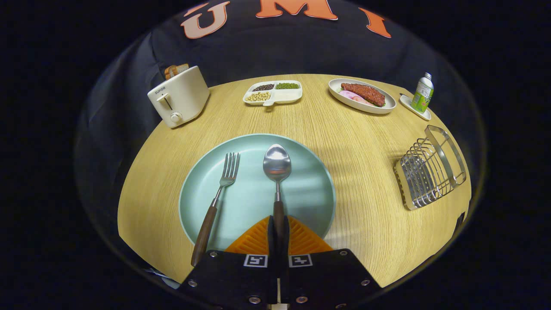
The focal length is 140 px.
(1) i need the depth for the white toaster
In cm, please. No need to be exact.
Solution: ~25 cm
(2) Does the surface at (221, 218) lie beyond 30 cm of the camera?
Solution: No
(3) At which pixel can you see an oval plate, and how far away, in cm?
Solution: (361, 95), 29 cm
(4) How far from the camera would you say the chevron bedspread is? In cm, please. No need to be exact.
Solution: Can't see any chevron bedspread
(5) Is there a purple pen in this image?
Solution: No
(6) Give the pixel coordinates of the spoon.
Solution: (277, 168)
